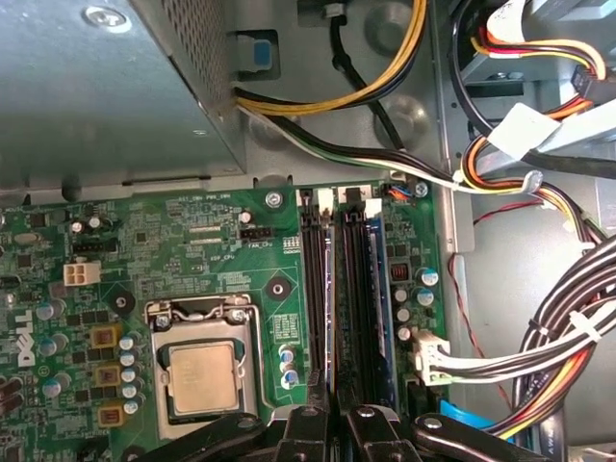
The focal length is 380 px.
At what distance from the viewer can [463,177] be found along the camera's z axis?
0.17 m

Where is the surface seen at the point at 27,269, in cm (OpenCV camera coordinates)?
(-13.4, 1.6, 18.1)

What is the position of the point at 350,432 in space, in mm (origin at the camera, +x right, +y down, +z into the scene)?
(11, 50, 96)

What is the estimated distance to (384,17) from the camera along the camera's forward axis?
0.665 feet

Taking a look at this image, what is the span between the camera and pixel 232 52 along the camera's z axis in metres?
0.17

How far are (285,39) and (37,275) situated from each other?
17.1cm

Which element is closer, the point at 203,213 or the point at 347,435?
the point at 347,435

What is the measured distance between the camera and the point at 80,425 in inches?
7.08

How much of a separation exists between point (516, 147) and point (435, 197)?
7.0cm

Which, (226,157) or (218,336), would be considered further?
(218,336)

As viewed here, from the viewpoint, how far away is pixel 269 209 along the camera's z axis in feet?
0.61

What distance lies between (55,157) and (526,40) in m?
0.17

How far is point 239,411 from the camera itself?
0.587 feet

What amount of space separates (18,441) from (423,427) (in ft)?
0.62

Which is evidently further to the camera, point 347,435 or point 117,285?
point 117,285

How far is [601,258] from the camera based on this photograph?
137 millimetres

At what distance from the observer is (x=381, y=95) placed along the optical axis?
6.03 inches
